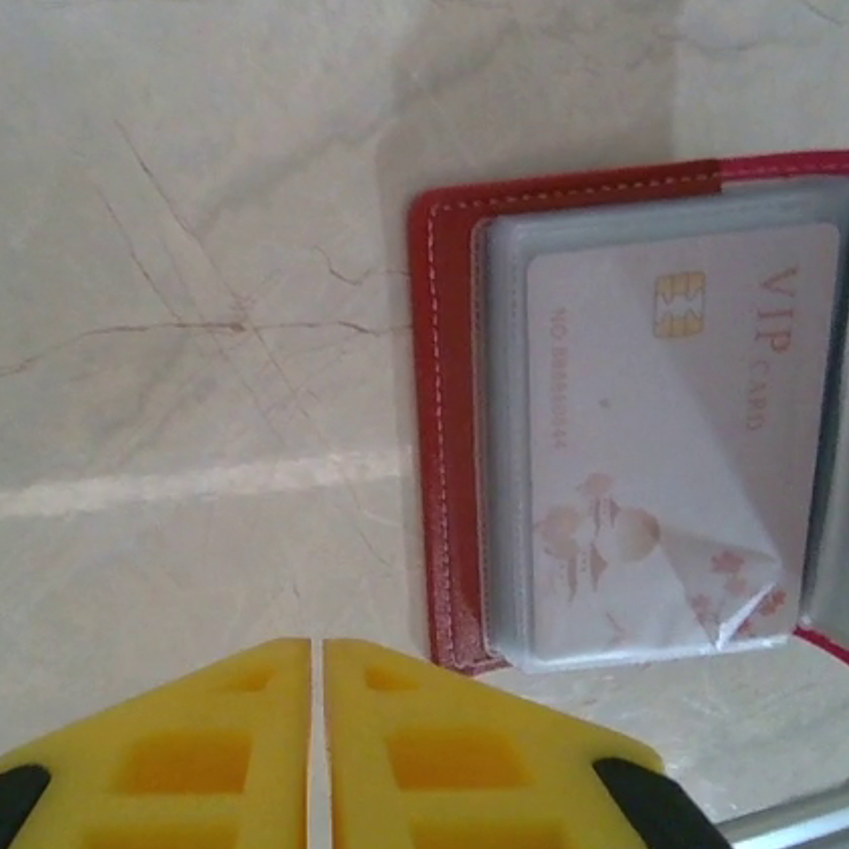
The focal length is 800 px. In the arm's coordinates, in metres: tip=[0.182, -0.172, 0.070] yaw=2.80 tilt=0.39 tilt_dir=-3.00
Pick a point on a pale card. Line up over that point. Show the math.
Pale card: at (647, 437)
Where the gripper would land: (210, 496)
Offset right in the image ≈ 0.077 m
Offset up in the image ≈ 0.008 m
Image right, in the arm's axes = (cos(yaw), sin(yaw)) = (cos(2.80), sin(2.80)) = (-0.942, 0.335)
Image up, in the arm's axes = (-sin(yaw), cos(yaw)) = (-0.335, -0.942)
Move = offset right × image right + offset up × image up = 0.077 × (-0.942, 0.335) + 0.008 × (-0.335, -0.942) = (-0.075, 0.018) m
Target = tip + move = (0.182, -0.172) + (-0.075, 0.018) = (0.107, -0.154) m
Length of the move = √((-0.075)² + 0.018²) = 0.077 m
Lined up already (within 0.02 m)? 0.077 ≥ 0.02, so no
